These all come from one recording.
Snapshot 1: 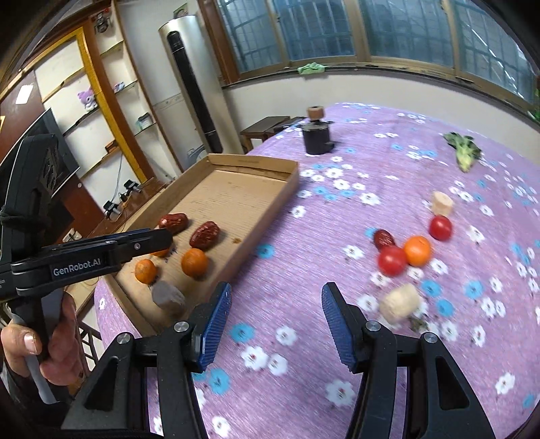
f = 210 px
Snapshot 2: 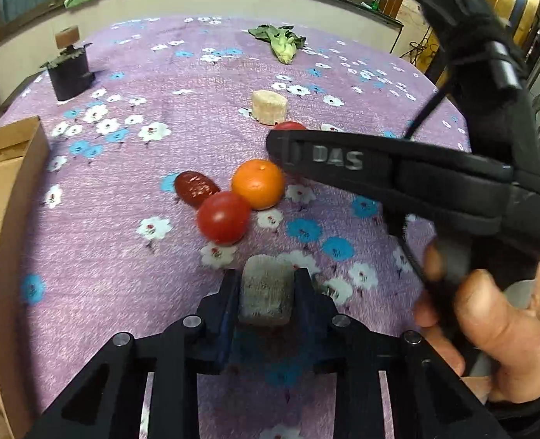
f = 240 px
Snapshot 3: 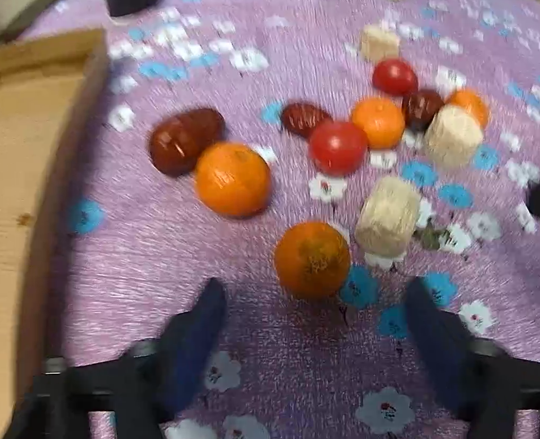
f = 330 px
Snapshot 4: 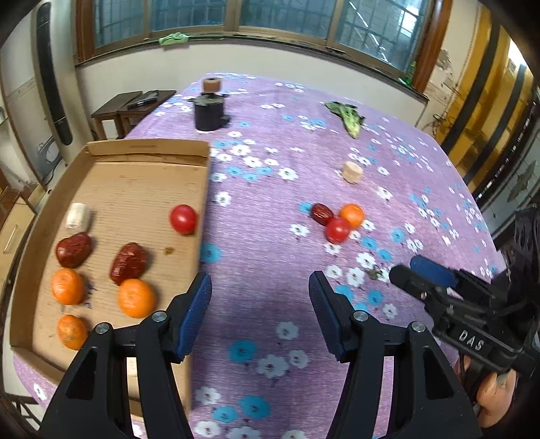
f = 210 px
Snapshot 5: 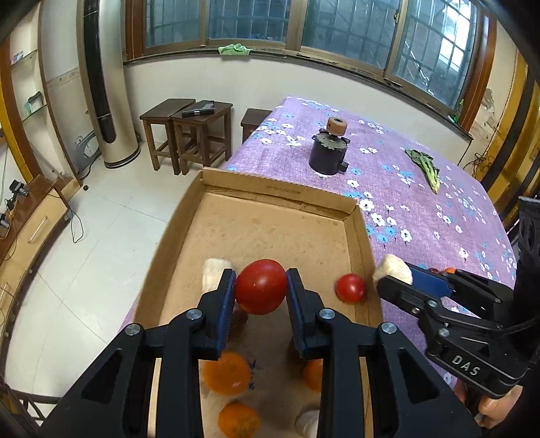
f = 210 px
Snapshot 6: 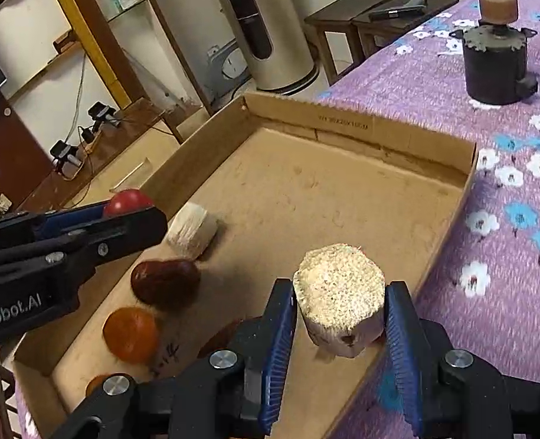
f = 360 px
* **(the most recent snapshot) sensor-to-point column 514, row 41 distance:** 21.2 cm.
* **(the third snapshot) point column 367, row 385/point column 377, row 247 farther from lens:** Point column 377, row 247.
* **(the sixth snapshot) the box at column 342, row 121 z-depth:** 24.6 cm.
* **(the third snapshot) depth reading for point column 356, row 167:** 16.5 cm.
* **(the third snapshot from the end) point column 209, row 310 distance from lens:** 17.2 cm.
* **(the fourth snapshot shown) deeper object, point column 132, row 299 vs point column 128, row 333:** Point column 132, row 299.
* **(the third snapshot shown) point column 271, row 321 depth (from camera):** 13.6 cm.
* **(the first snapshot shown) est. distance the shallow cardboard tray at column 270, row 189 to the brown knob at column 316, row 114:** 17.6 cm.
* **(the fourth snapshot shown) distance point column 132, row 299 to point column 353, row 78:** 145.0 cm.
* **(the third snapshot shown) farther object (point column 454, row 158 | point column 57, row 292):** Point column 454, row 158.
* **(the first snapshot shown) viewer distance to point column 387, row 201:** 25.3 cm.
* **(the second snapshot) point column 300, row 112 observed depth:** 22.6 cm.
